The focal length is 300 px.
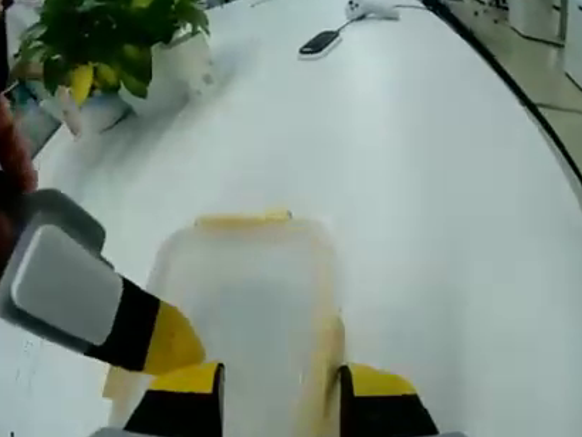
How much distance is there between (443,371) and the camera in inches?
6.01

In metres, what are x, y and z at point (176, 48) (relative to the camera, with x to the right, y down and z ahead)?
(-0.179, -0.270, 0.394)

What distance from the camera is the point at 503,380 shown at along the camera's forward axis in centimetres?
13.4

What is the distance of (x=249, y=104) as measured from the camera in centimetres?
41.6

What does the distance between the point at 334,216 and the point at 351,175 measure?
50mm

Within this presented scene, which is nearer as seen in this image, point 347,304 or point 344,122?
point 347,304

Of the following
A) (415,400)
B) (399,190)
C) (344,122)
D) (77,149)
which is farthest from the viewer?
(77,149)

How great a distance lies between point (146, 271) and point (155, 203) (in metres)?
0.10

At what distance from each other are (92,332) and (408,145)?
29.7cm

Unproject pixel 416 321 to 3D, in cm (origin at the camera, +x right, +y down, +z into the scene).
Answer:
(8.4, 6.8, 17.9)

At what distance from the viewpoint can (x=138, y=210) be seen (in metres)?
0.33

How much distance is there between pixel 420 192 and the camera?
24.2cm

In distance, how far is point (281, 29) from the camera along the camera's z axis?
0.66 meters

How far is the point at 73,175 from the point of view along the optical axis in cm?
47.7

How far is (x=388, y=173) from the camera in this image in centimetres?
26.4

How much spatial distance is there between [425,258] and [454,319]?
0.170 feet

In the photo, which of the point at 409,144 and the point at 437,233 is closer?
the point at 437,233

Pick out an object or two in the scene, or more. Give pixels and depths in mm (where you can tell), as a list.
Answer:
- clear plastic food container (253, 359)
- white bench (430, 217): 224 mm
